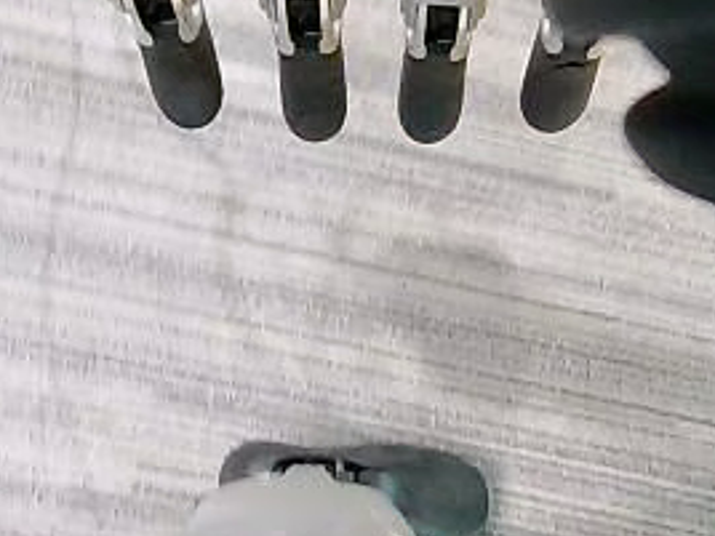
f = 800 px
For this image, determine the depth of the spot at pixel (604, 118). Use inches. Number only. 24.5
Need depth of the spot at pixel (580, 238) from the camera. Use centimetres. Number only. 60.7
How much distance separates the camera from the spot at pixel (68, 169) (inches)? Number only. 23.4
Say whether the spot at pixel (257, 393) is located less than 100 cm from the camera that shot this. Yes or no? Yes.
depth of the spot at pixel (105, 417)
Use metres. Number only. 0.571
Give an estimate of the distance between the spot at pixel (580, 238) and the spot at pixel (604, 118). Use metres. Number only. 0.098
